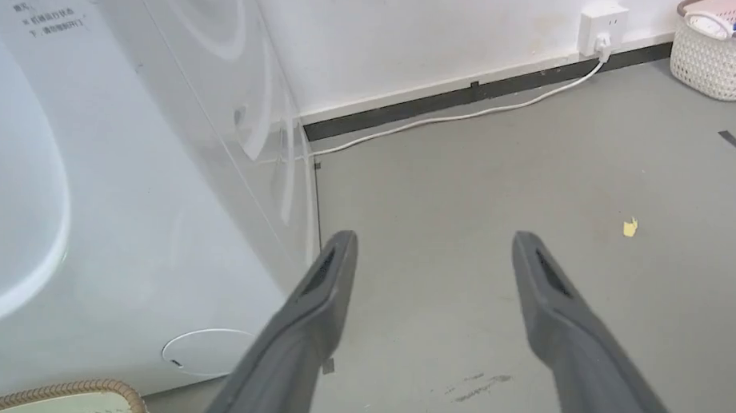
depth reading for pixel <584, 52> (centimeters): 83
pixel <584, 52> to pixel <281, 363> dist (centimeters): 98
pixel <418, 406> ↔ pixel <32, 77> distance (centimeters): 47
